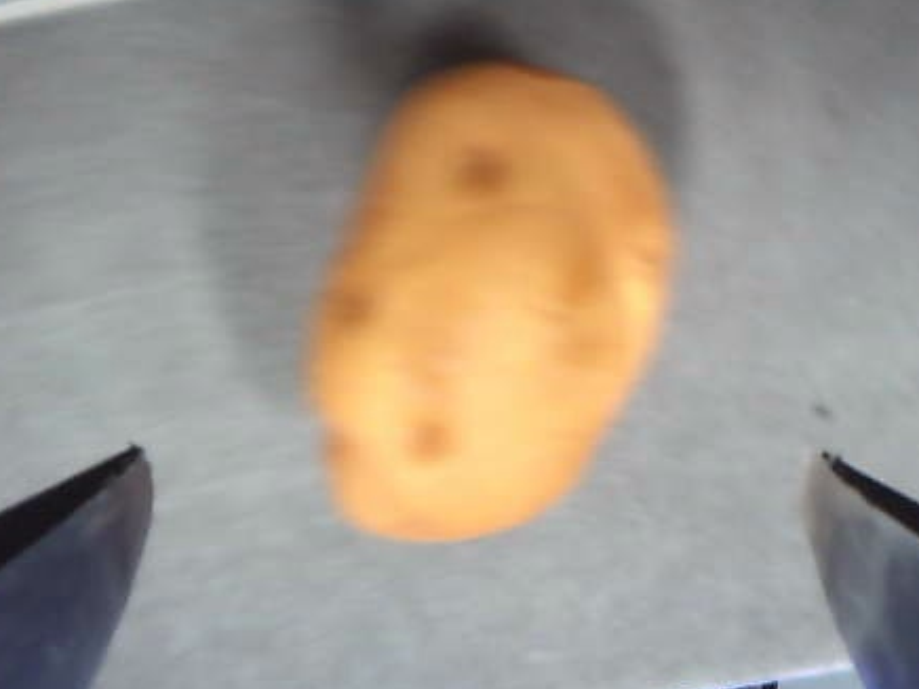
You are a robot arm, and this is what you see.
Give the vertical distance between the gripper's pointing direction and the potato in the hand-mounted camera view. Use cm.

Approximately 0.8 cm up.

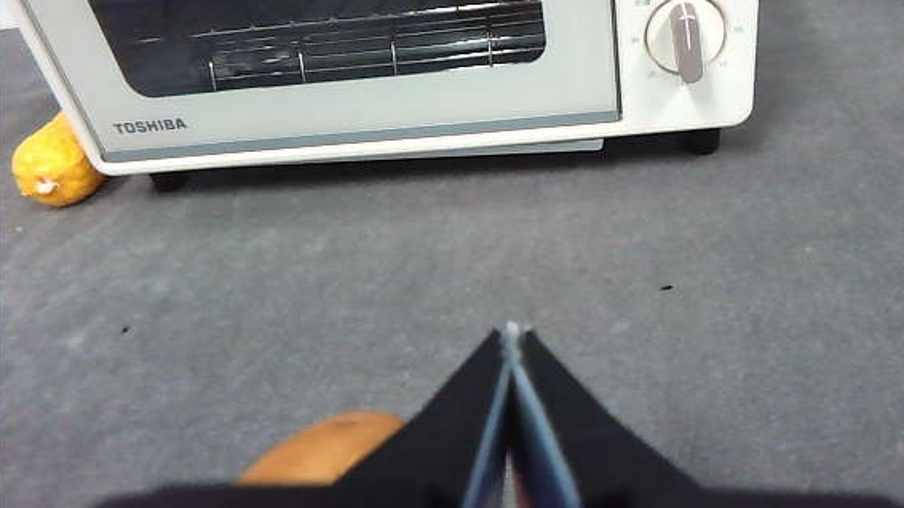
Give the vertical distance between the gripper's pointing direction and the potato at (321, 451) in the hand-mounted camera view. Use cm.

Approximately 3.2 cm down.

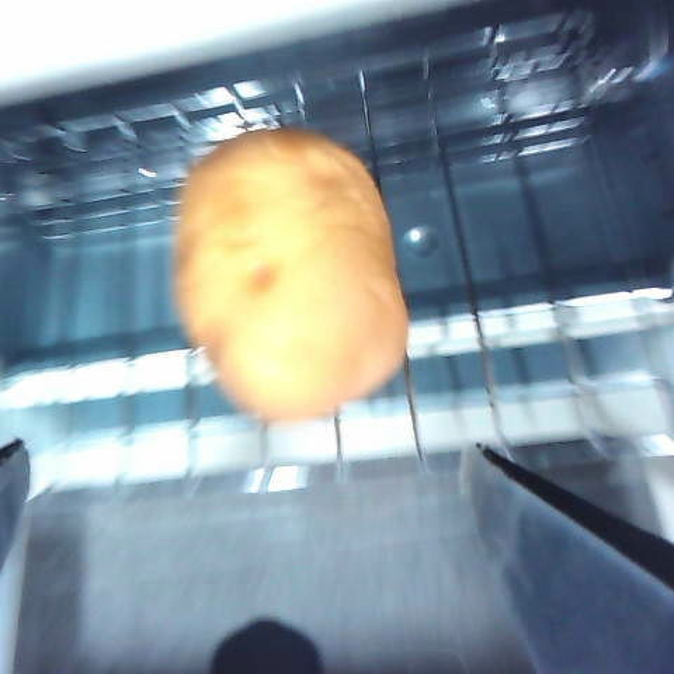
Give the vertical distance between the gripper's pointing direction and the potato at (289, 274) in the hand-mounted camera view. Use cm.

Approximately 2.8 cm up.

